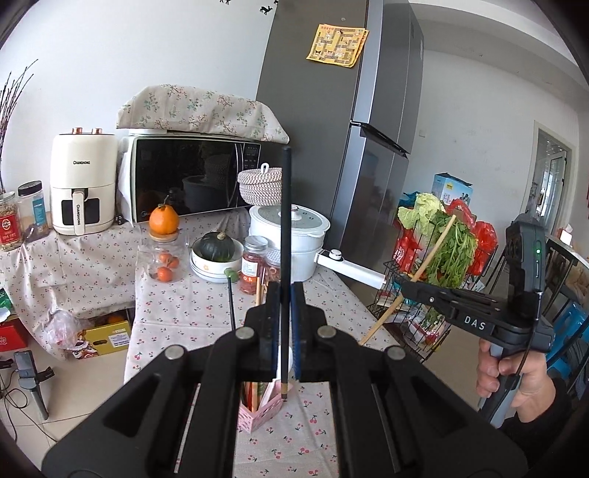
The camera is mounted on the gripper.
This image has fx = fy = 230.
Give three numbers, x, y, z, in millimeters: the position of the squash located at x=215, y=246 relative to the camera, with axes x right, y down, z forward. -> (-181, 40, 580)
